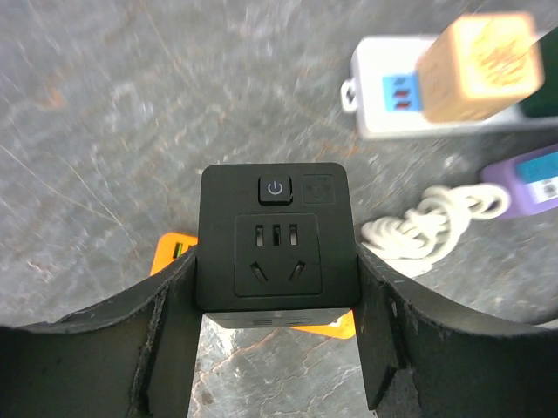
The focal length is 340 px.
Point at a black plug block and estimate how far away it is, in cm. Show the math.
Pixel: (277, 248)
Opposite edges: (198, 247), (354, 243)
Apparent span = sqrt((354 - 198)^2 + (247 - 243)^2) = 156 px
True span ≈ 5.8 cm
Depth = focal length * true span / apparent span = 340 * 5.8 / 156 = 12.6 cm
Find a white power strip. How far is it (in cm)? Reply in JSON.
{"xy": [384, 60], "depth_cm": 27.9}
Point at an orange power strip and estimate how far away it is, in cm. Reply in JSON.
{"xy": [173, 244], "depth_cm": 25.1}
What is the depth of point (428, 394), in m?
0.070
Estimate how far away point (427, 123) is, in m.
0.277
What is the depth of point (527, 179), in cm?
26.0
